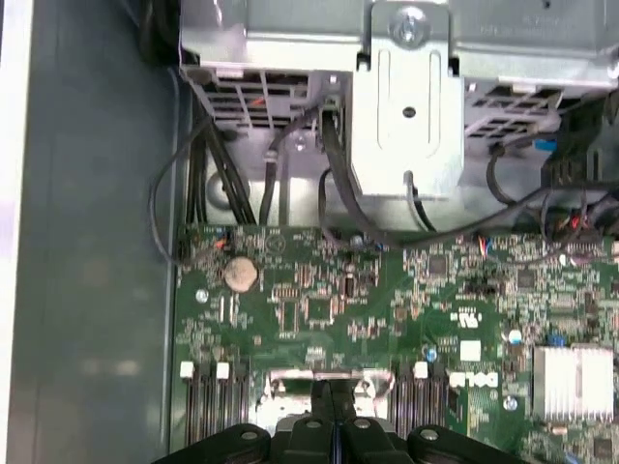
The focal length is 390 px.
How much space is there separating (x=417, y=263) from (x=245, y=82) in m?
0.15

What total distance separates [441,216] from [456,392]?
11.1 cm

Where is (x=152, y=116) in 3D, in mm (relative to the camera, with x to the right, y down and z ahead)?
(-81, -63, 197)

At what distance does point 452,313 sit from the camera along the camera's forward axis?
9.58 inches

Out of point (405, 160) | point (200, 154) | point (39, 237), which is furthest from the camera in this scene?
point (200, 154)

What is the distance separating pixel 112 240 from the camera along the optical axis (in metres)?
0.16

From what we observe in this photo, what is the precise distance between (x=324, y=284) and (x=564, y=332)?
15.9cm

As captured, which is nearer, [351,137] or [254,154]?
[351,137]

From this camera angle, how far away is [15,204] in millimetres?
103

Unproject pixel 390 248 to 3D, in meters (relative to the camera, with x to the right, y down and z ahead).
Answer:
(0.052, 0.007, 0.243)

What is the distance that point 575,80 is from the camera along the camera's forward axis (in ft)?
0.55

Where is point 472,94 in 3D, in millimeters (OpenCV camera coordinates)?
(79, -69, 182)

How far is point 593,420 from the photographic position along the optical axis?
24.4cm

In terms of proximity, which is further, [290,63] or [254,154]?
[254,154]

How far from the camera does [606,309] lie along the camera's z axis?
24.7 cm

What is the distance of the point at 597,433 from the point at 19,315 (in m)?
0.32

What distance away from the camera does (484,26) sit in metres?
0.16

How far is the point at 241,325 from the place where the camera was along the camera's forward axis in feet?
0.78

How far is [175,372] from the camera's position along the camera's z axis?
9.22 inches

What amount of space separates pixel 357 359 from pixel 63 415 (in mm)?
161

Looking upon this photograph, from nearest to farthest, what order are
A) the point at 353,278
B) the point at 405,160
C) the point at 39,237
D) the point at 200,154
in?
the point at 39,237, the point at 405,160, the point at 353,278, the point at 200,154

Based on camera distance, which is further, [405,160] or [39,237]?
[405,160]

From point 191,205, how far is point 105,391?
0.13 meters
